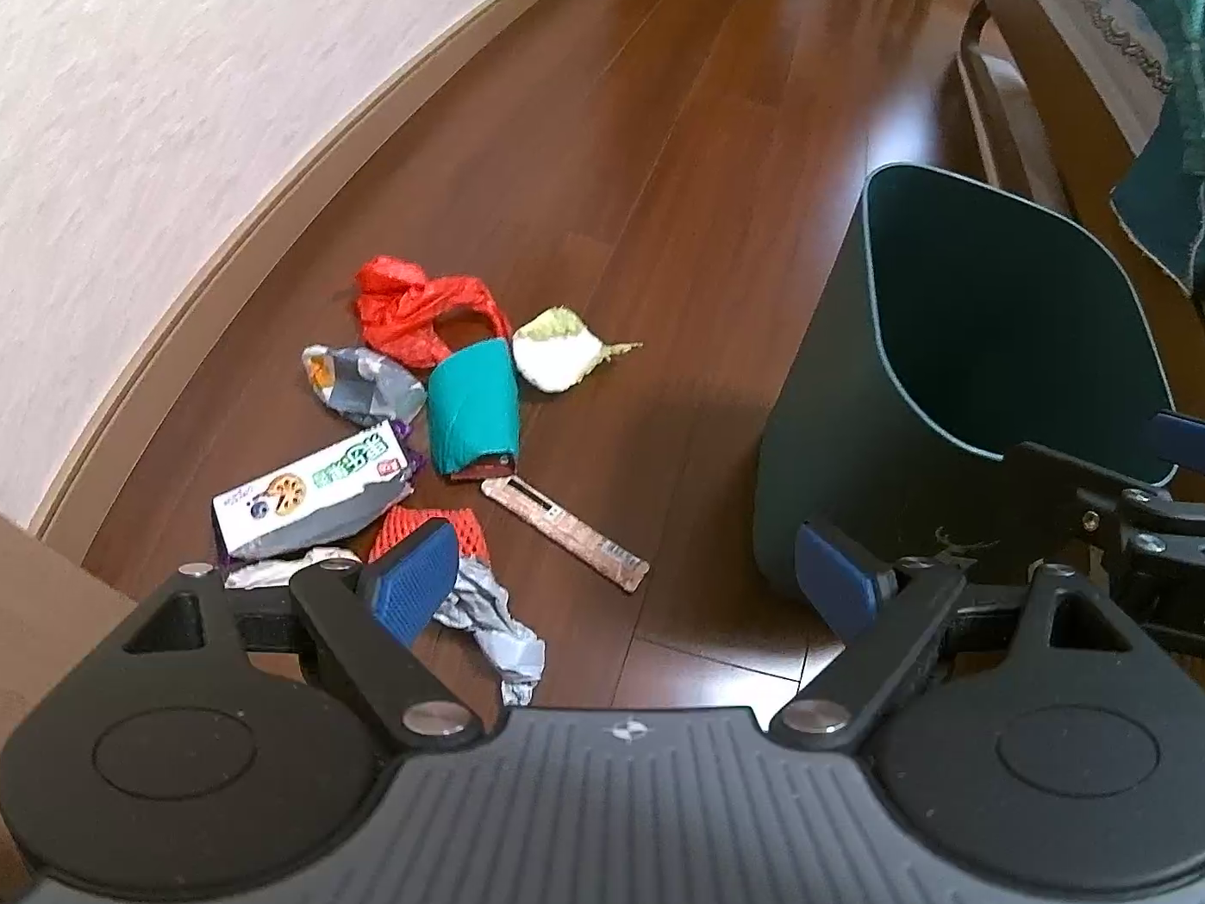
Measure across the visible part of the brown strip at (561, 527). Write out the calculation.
Actual size ~ 15.6 cm
Edge pixels: (489, 479), (642, 581)
Size in pixels = sqrt((642 - 489)**2 + (581 - 479)**2) = 184 px
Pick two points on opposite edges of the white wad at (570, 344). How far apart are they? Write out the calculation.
Actual size ~ 7.7 cm
Edge pixels: (547, 309), (589, 374)
Size in pixels = sqrt((589 - 547)**2 + (374 - 309)**2) = 77 px
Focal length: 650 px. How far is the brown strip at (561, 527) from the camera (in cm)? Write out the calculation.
Depth = focal length * actual size / size in pixels = 650 * 15.6 / 184 = 55.1 cm
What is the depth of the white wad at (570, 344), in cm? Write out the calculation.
Depth = focal length * actual size / size in pixels = 650 * 7.7 / 77 = 65.0 cm
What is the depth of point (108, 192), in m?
0.392
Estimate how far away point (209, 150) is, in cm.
50.0
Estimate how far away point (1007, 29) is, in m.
0.943
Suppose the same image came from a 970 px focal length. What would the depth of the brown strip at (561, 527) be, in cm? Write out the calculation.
Depth = focal length * actual size / size in pixels = 970 * 15.6 / 184 = 82.2 cm
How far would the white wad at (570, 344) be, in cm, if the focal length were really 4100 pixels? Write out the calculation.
Depth = focal length * actual size / size in pixels = 4100 * 7.7 / 77 = 410.0 cm
